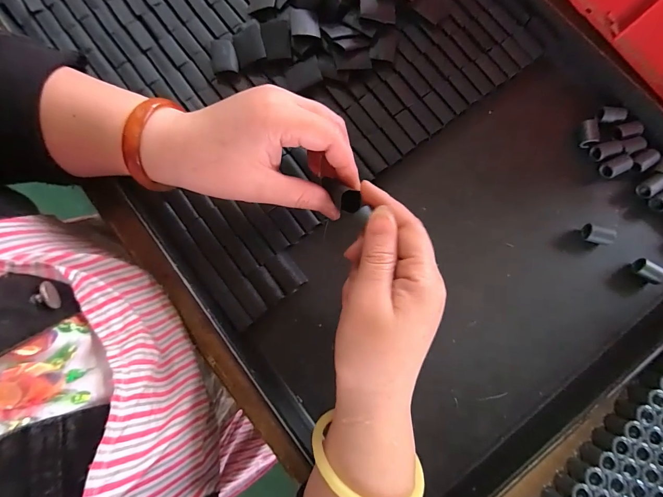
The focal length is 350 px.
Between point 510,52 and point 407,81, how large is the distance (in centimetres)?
9.7

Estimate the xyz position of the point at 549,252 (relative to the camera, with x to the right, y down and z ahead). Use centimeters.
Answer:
(18.3, 0.4, 29.1)

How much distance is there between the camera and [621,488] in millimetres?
236

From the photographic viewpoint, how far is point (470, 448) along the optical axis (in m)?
0.260

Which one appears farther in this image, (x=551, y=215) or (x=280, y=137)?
(x=551, y=215)

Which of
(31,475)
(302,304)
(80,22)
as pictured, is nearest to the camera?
(31,475)

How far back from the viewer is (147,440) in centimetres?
19.3

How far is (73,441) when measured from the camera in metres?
0.171

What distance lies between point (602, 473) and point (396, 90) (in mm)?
328

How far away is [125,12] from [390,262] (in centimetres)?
34.1

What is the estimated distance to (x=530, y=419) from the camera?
0.867 feet

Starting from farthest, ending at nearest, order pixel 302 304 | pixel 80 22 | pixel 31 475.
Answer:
1. pixel 80 22
2. pixel 302 304
3. pixel 31 475

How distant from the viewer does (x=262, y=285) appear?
27.6cm

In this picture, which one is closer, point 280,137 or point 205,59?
point 280,137

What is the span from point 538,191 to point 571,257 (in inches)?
2.46

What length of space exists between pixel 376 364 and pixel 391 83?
24.2 centimetres

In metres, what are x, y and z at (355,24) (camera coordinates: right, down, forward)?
(0.021, -0.195, 0.300)

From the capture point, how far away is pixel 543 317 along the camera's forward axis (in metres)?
0.280

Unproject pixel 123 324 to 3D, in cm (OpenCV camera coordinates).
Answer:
(-13.6, 5.0, 22.6)

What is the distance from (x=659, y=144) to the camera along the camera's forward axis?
0.294 m

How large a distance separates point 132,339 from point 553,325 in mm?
310

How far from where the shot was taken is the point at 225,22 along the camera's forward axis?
0.320 meters
